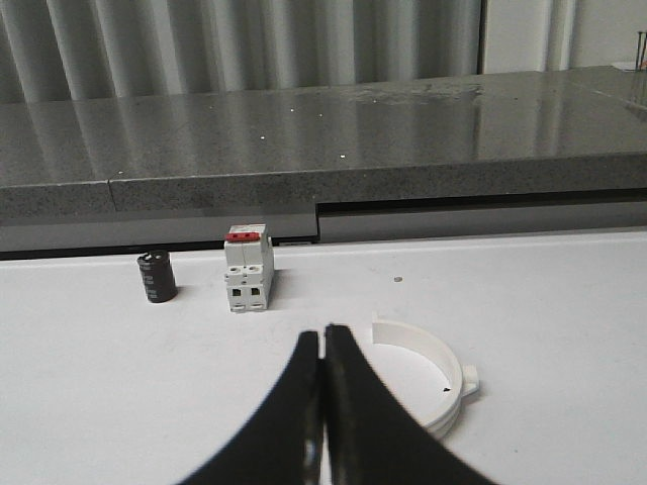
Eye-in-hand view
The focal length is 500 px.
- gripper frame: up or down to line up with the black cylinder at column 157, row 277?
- down
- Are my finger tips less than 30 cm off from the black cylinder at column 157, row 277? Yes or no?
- no
